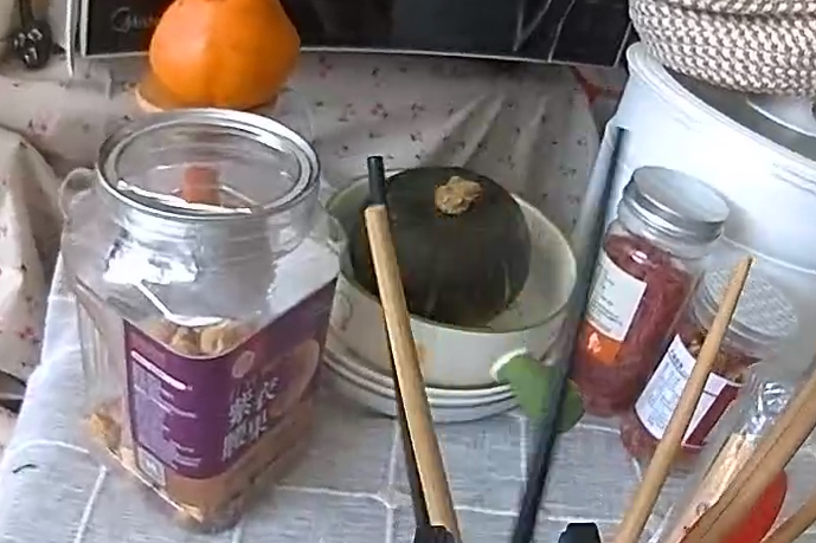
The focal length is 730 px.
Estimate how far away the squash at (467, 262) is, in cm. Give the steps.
Physical span ≈ 9.0 cm
Endpoints: (446, 166), (481, 326)
Span in pixels = √((481 − 446)² + (326 − 166)²) = 164 px
Depth = focal length × physical span / span in pixels = 730 × 9.0 / 164 = 40.1 cm
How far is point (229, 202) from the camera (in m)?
0.242
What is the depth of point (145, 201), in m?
0.224
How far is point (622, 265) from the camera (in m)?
0.395
